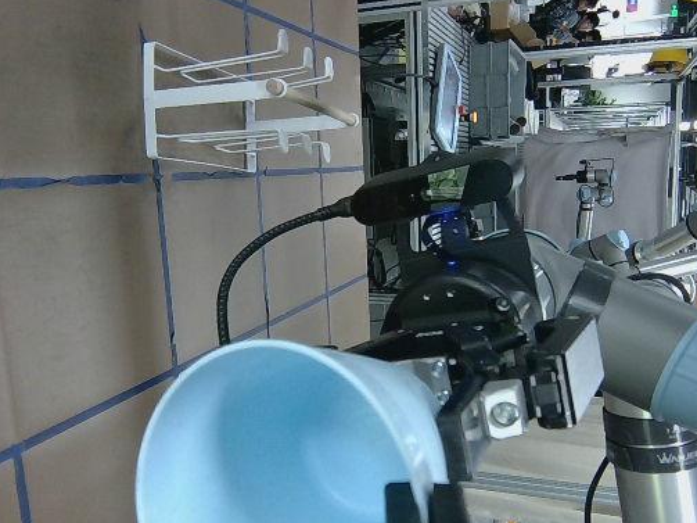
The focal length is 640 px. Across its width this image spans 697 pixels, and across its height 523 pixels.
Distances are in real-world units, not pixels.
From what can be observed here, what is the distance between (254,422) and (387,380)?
0.05 meters

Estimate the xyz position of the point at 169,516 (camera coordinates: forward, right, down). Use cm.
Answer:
(17.3, -4.8, 6.9)

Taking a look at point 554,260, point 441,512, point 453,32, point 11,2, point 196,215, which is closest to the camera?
point 441,512

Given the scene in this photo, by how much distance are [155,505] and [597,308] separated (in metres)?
0.30

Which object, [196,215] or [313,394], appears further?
[196,215]

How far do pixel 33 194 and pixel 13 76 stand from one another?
10.6 cm

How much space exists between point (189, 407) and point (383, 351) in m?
0.12

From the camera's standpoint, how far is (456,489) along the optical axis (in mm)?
149

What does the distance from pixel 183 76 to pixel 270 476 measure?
71.2cm

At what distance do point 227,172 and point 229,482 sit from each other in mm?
764

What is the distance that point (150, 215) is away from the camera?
77.0 centimetres

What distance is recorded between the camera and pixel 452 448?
0.18 metres

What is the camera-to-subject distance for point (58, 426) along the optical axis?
644mm

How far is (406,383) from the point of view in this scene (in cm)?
19.3

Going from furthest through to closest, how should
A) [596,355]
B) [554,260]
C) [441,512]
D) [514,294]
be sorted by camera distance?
[554,260] > [514,294] > [596,355] > [441,512]

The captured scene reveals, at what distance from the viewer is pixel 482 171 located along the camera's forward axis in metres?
0.31

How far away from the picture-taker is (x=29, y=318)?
2.010 feet

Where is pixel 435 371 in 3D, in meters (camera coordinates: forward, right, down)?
(0.242, 0.033, 0.042)

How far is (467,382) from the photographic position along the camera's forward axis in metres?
0.22

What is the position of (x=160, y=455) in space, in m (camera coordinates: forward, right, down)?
(0.171, -0.050, 0.052)

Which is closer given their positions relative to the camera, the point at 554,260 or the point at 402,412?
the point at 402,412

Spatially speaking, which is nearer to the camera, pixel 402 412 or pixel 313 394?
pixel 402 412

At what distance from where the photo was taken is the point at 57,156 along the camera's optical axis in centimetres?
64.2
